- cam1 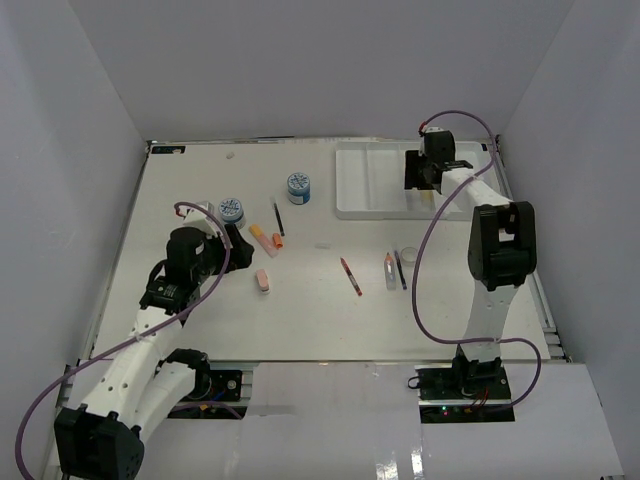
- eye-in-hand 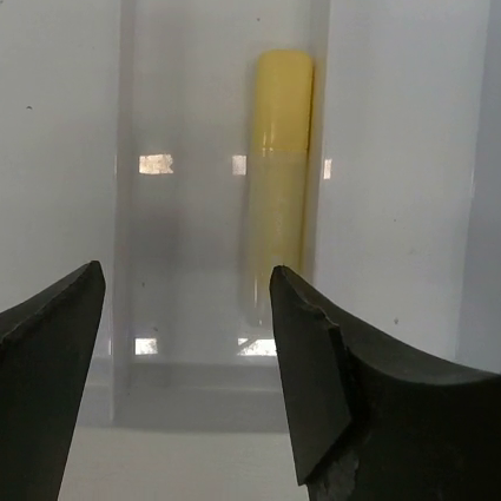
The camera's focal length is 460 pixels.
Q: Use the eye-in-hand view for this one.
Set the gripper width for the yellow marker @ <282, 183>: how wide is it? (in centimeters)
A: ~2.4 cm
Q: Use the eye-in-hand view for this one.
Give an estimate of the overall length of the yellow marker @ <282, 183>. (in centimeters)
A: ~12.3 cm
